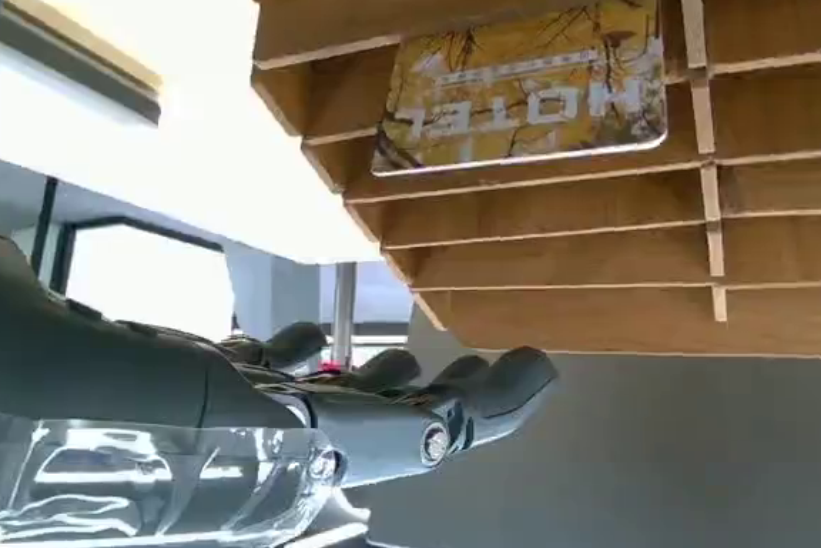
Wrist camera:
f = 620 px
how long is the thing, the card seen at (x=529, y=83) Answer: 52 mm
